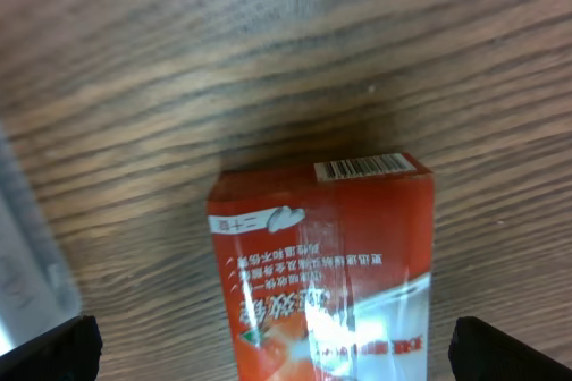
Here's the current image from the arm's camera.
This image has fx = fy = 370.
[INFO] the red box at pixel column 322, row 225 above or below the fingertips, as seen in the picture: above
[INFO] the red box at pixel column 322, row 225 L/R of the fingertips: right
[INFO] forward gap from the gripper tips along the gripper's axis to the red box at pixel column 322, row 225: 0.03 m
